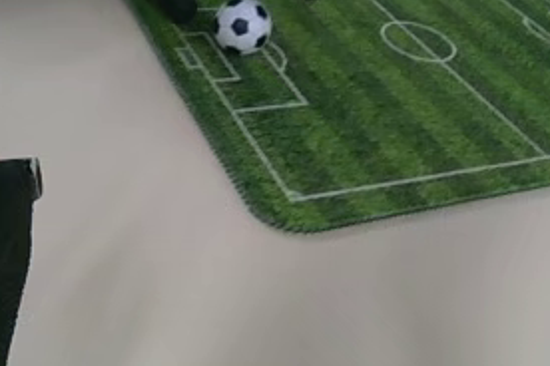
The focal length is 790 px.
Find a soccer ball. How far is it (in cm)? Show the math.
Pixel: (242, 24)
Endpoints: (214, 26), (272, 26)
Apparent span = 272 - 214 = 58 px
Actual span ≈ 2.3 cm
Distance = focal length · actual span / apparent span = 790 · 2.3 / 58 = 31.3 cm
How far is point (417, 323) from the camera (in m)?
0.206
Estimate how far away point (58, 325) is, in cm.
18.8
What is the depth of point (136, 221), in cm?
22.4
